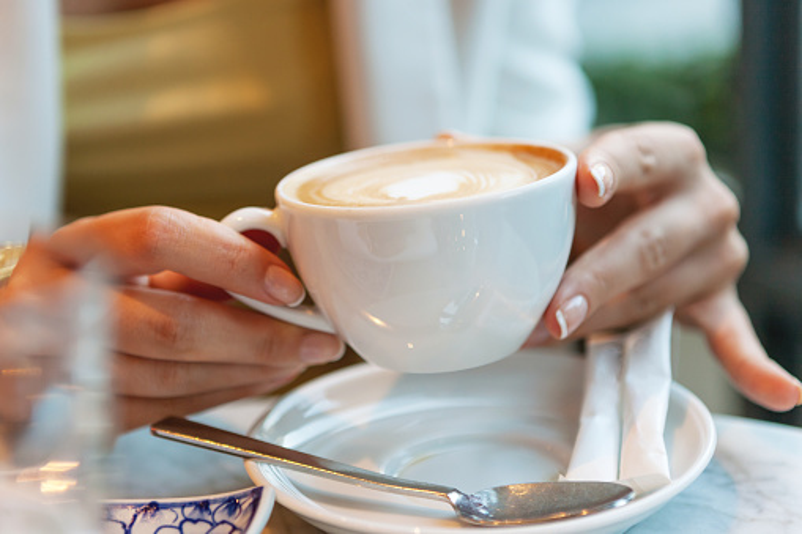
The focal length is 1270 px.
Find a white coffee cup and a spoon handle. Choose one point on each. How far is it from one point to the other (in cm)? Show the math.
White coffee cup: at (426, 249), depth ~ 36.0 cm
Spoon handle: at (289, 459), depth ~ 38.1 cm
Offset across the image ~ 7.5 cm
Depth offset = 38.1 - 36.0 = 2.1 cm
Straight-line distance = sqrt(offset across the image**2 + depth offset**2) = sqrt(7.5**2 + 2.1**2) = 7.8 cm
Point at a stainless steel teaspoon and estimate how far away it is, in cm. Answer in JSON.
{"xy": [464, 503], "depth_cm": 35.6}
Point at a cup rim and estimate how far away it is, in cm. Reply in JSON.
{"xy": [424, 207], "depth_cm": 35.6}
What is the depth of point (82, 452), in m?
0.33
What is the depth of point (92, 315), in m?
0.33
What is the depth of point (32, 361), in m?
0.33
